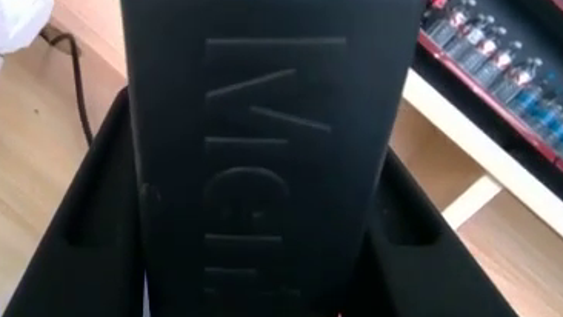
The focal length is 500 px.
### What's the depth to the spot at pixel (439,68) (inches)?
About 81.2 in.

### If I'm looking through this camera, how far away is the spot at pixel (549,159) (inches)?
About 81.7 in.

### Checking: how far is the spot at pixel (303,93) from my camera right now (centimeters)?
About 6.3 cm.

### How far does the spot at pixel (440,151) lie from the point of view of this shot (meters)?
About 0.478 m.

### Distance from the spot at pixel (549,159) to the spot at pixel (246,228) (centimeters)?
About 223.4 cm.

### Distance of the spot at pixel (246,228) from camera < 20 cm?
Yes.

